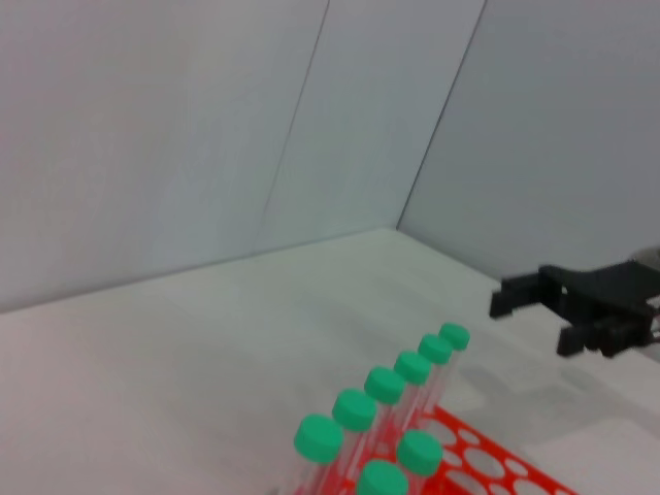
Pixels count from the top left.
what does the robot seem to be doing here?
it looks like it's picking up or placing capped tubes in a rack.
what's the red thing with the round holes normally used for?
holding test tubes upright
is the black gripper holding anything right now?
no, the gripper is open and isn't holding or touching anything.
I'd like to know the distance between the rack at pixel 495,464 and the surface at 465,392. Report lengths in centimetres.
~17.3 centimetres
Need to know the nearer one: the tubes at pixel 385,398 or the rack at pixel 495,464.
the tubes
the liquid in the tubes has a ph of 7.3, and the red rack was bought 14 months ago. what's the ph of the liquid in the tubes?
the liquid in the tubes has a ph of 7.3.
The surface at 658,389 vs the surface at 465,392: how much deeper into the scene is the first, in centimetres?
~17.3 centimetres
